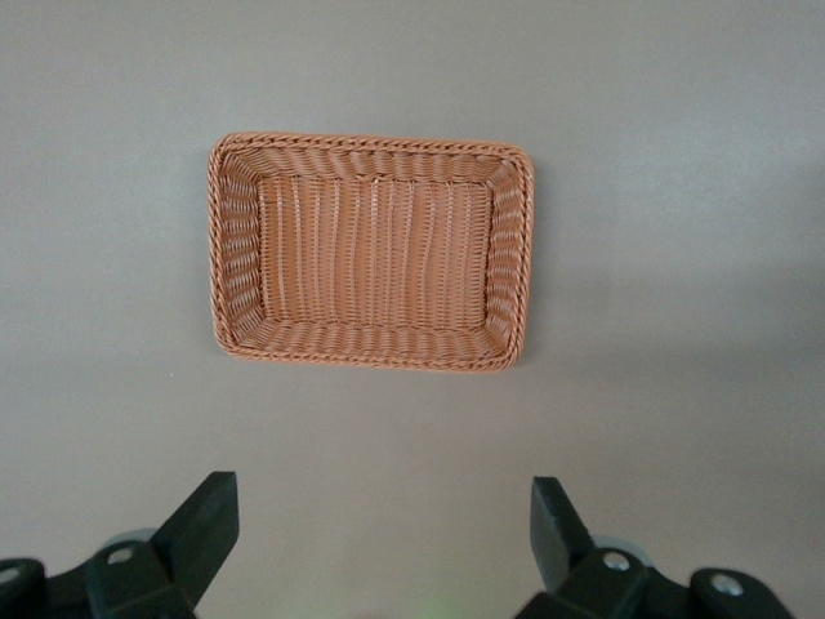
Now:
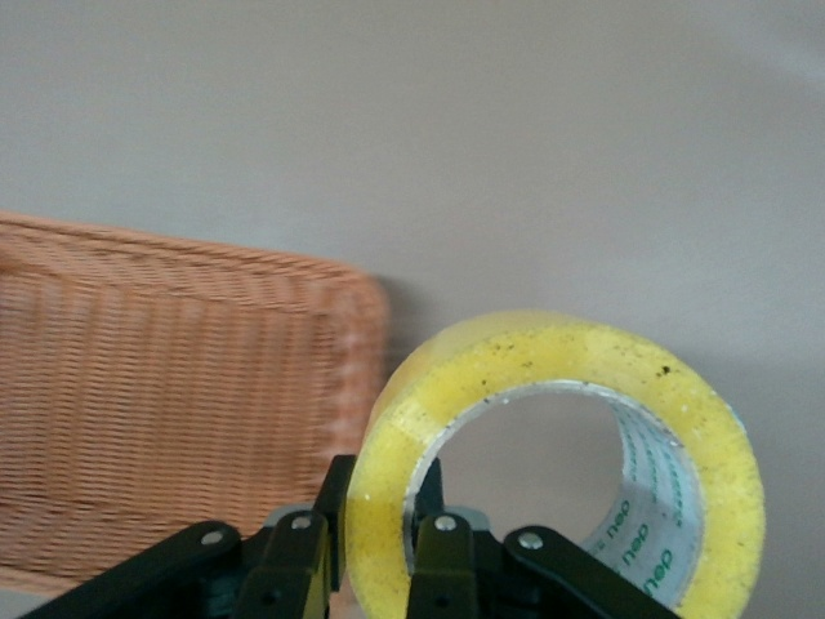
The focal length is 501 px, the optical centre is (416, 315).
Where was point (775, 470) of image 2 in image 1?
[767, 252]
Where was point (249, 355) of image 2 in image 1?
[434, 215]
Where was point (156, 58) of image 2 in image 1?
[348, 18]
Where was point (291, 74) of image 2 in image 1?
[443, 20]
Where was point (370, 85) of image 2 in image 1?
[498, 23]
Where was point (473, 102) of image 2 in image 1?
[568, 29]
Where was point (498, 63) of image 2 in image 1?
out of view
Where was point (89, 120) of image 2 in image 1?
[307, 67]
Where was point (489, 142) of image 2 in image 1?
[580, 56]
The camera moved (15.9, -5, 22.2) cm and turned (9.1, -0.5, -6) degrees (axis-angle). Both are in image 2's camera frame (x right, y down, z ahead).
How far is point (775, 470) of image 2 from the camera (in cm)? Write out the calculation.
Match in image 1: (767, 252)
Lens distortion: small
Without the rotation = (767, 252) rotated by (-9.1, 0.5, 6) degrees = (774, 369)
Shift in y = 369 - 470 = -101 px
Pixels from centre = 369 - 315 = 54 px
Depth = (focal length × move down - pixels from centre × move ahead) / shift = (501 × (-5) - 54 × 22.2) / (-101) = (-2505 - 1198.8) / (-101) = -3703.8 / (-101) = 36.7 cm
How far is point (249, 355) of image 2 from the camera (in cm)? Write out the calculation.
Match in image 1: (434, 215)
Lens distortion: small
Without the rotation = (434, 215) rotated by (-9.1, 0.5, 6) degrees = (444, 298)
Shift in x = 444 - 249 = 195 px
Pixels from centre = 444 - 416 = 28 px
Depth = (focal length × move right - pixels from centre × move ahead) / shift = (501 × 15.9 - 28 × 22.2) / 195 = (7965.9 - 621.6) / 195 = 7344.3 / 195 = 37.7 cm
